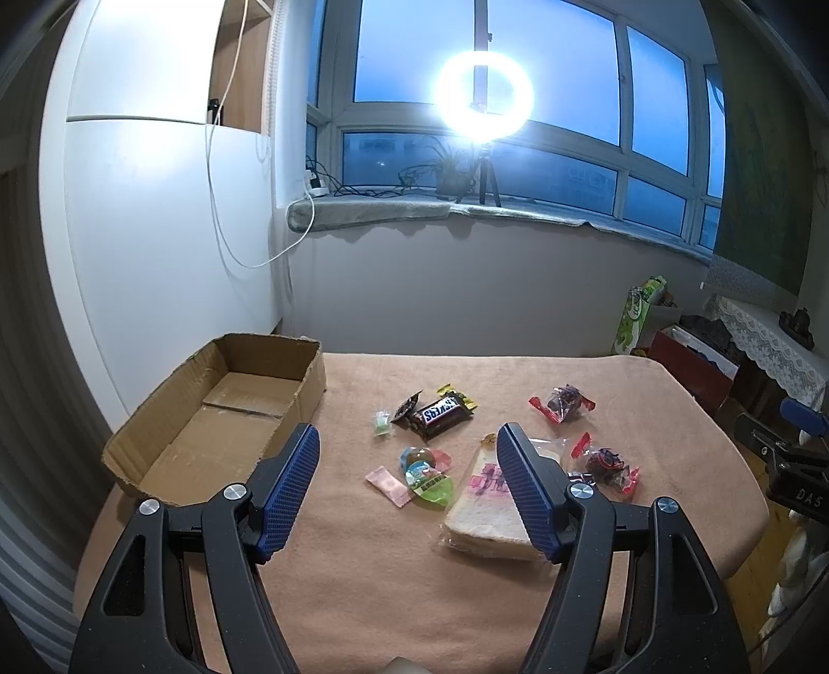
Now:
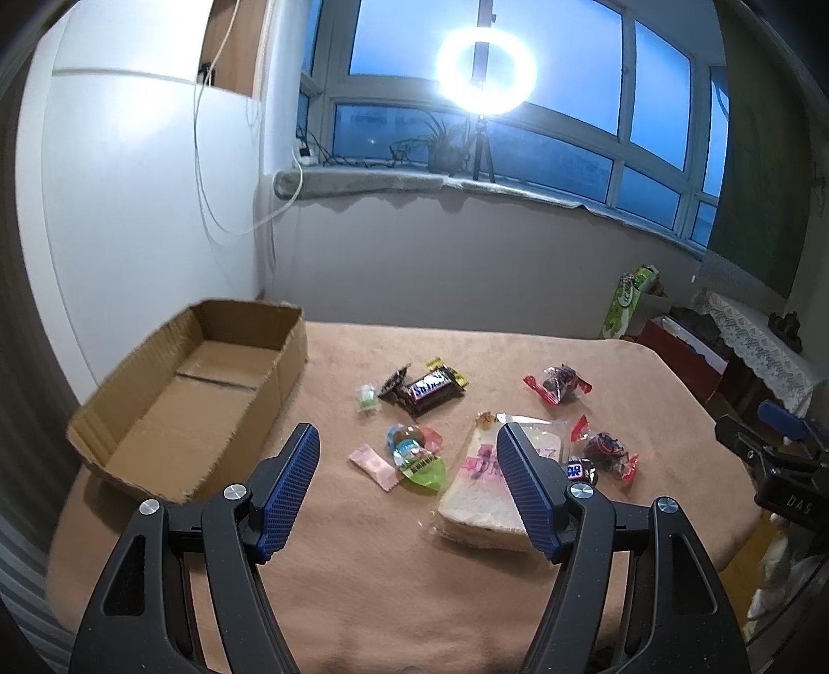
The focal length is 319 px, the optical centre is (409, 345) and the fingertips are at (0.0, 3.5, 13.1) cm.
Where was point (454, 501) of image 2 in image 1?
[460, 515]
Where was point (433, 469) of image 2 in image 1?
[442, 487]
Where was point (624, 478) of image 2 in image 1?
[624, 490]
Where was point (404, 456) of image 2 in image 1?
[415, 476]
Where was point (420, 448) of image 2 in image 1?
[431, 469]
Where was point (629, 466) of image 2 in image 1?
[630, 479]
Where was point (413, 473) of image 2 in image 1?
[424, 491]
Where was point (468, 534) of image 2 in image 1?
[473, 545]
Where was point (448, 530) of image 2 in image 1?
[455, 541]
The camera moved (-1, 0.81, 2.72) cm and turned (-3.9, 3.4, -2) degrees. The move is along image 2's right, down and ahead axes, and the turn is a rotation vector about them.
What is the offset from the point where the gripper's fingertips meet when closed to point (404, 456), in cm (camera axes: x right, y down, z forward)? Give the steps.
Same point in image 1: (415, 476)
Lens distortion: too large to triangulate
Depth by eye ~ 25.1 cm
Right of the camera ~ -0.4 cm
Down from the camera ~ 9.1 cm
Offset = (right, down, depth) - fingertips = (-0.4, 9.1, 25.1) - (0.0, 3.5, 13.1) = (-0.4, 5.6, 12.0) cm
Between the fingers? no
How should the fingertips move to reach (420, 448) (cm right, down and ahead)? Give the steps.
Same point in image 1: (431, 469)
Lens distortion: small
Without the rotation = (431, 469) rotated by (3.9, -3.4, 2) degrees = (408, 445)
Disparity in x = 408 - 420 = -12 px
Pixels from centre = 408 - 409 = -1 px
Depth = (focal length * move right - pixels from centre * move ahead) / disparity = (319 * (-1) - (-1) * 2.72) / (-12) = (-319 - (-2.72)) / (-12) = -316.28 / (-12) = 26.4 cm
Right of the camera ~ 1.0 cm
Down from the camera ~ 8.9 cm
Offset = (right, down, depth) - fingertips = (1.0, 8.9, 26.4) - (0.0, 3.5, 13.1) = (1.0, 5.4, 13.3) cm
Between the fingers? no
